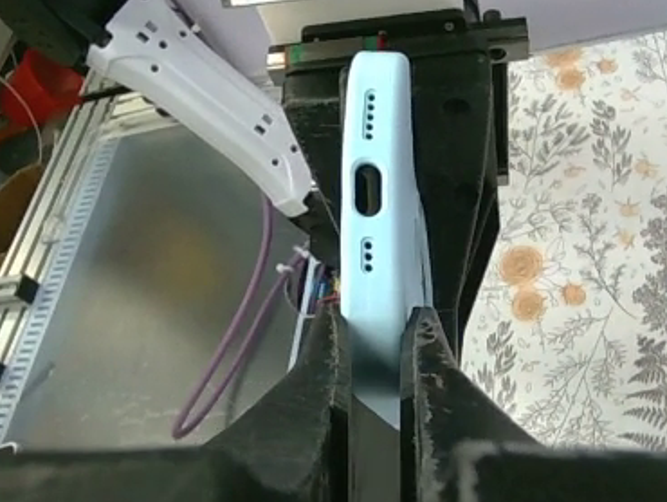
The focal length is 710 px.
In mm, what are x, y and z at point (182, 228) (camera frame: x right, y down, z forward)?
(-173, -27, 834)

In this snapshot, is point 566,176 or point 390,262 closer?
point 390,262

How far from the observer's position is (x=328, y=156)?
0.217 metres

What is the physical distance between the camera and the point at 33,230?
958 mm

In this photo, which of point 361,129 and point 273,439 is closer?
point 273,439

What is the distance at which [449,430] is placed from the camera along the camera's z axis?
0.082 metres

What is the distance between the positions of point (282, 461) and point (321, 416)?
1.7cm

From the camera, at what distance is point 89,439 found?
724mm

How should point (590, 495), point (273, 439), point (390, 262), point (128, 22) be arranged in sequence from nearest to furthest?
point (590, 495) < point (273, 439) < point (390, 262) < point (128, 22)

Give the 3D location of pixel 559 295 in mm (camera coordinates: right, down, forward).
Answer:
(192, 37, 587)

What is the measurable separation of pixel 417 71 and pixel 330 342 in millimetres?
106

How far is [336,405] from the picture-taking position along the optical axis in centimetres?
9.4

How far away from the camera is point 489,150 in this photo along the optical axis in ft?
0.751

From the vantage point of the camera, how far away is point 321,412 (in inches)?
3.56

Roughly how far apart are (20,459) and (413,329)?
0.315 feet

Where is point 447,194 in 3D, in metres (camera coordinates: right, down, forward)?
(0.036, -0.018, 0.221)

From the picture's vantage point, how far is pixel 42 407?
2.544 feet

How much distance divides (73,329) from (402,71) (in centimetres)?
75.2

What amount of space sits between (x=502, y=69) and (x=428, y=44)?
0.104 feet

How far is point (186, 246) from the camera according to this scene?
81.4 cm

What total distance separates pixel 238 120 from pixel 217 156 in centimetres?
35.5

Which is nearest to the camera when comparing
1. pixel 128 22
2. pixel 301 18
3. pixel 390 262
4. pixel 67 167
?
pixel 390 262

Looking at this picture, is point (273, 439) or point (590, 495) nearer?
point (590, 495)
